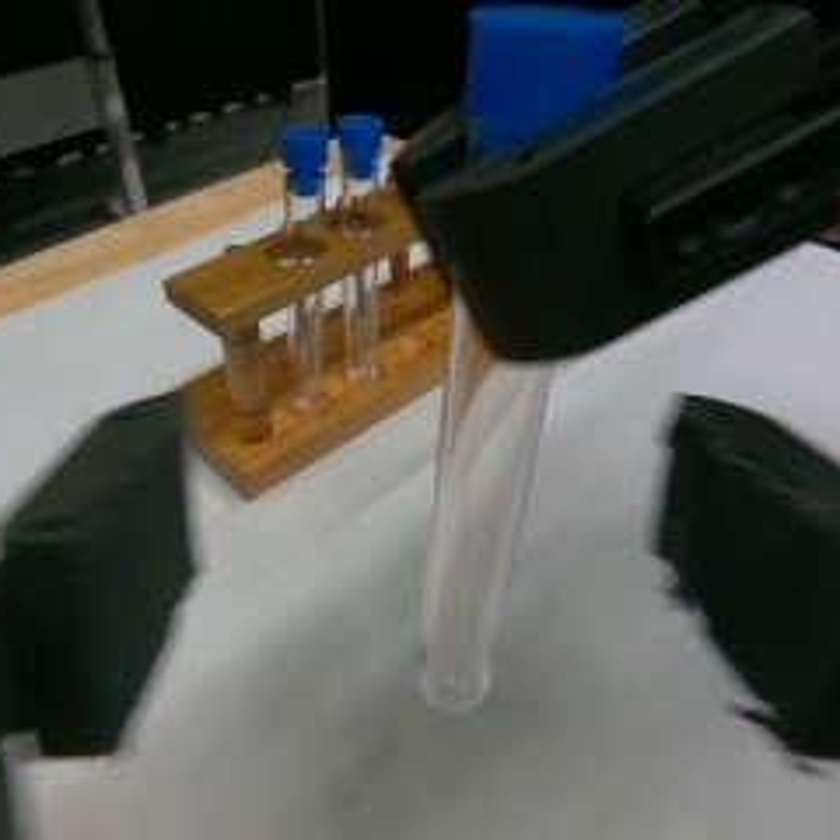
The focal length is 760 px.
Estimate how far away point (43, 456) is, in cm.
32.5
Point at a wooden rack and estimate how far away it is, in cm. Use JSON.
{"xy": [257, 439], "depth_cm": 30.3}
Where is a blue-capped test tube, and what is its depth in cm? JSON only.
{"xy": [544, 50], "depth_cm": 7.8}
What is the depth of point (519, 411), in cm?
10.3
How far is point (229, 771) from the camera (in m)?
0.219
